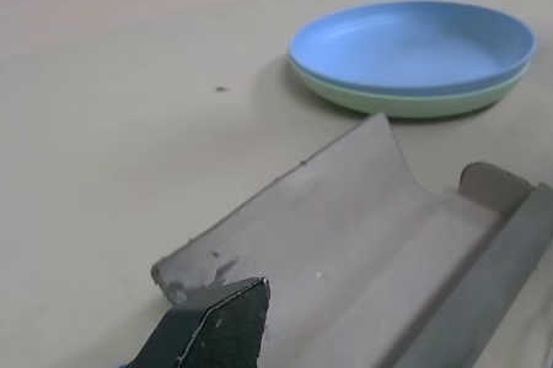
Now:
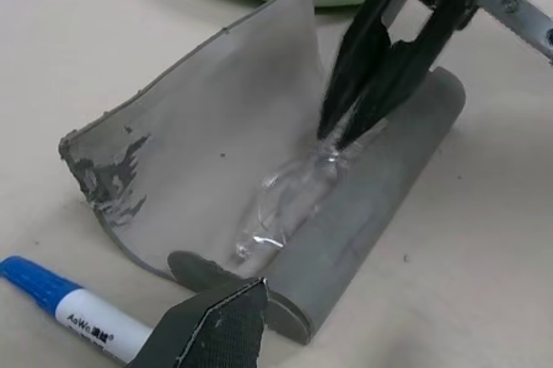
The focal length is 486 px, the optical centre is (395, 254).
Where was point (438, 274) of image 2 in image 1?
out of view
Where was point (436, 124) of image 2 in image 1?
[534, 245]
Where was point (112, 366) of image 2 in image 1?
out of view
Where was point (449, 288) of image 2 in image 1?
out of view
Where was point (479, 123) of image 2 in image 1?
out of view
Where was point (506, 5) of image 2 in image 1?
moved
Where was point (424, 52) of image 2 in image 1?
moved
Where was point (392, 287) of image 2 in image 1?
out of view
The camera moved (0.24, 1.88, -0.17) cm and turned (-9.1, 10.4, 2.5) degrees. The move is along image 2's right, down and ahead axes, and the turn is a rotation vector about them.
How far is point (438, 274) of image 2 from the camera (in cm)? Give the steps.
In image 1: out of view, so can't triangulate
Depth ≈ 19.5 cm
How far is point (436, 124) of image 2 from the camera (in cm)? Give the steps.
In image 1: (534, 245)
Lens distortion: small
With the camera's turn undone = (534, 245) rotated by (9.1, -10.4, -2.5) degrees = (441, 164)
Shift in y = 164 - 124 = 40 px
Pixels from centre = 164 - 254 = -90 px
Depth = (focal length * move down - pixels from centre * move ahead) / shift = (486 * 1.88 - (-90) * (-0.17)) / 40 = (913.68 - 15.3) / 40 = 898.38 / 40 = 22.5 cm
